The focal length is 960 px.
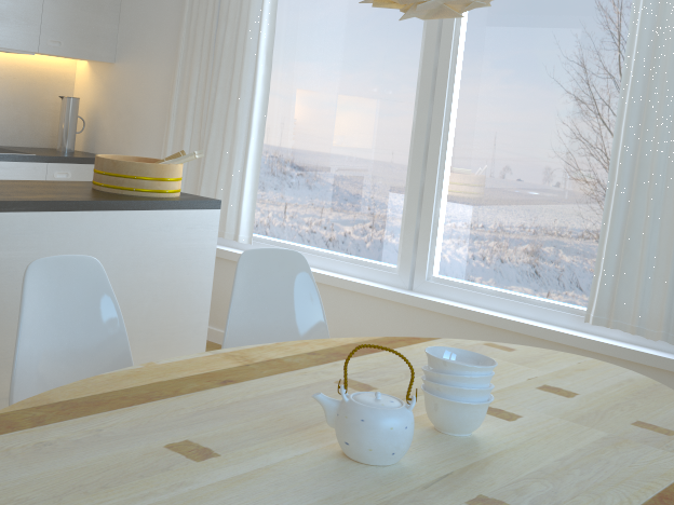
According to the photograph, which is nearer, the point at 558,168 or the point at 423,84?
the point at 558,168

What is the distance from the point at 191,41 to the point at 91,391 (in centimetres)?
378

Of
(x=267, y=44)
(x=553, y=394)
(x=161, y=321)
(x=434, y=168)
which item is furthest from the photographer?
(x=267, y=44)

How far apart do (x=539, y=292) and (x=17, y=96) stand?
11.3 ft

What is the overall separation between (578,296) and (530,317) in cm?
24

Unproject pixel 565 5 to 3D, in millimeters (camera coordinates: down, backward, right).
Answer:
(-1109, -4304, 1028)

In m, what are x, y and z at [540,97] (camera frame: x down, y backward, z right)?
(-0.71, -4.40, 0.93)

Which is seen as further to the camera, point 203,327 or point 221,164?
point 221,164

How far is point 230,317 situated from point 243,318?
2.3 inches

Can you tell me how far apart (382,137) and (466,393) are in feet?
9.88

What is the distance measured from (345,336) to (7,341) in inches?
81.2

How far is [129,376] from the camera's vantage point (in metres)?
2.17

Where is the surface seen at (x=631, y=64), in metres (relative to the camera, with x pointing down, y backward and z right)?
(-0.79, -4.03, 1.22)

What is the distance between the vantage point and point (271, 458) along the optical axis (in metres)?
1.80

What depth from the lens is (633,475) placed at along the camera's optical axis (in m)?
1.98

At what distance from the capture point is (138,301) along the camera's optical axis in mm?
3791

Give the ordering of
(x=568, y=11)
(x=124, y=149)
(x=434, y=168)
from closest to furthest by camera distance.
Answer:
1. (x=568, y=11)
2. (x=434, y=168)
3. (x=124, y=149)

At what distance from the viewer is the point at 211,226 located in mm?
4049

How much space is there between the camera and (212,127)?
531cm

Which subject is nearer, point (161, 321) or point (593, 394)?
point (593, 394)

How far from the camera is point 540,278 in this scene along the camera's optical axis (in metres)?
4.46

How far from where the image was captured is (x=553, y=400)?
8.01ft

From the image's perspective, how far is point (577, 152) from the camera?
14.2ft
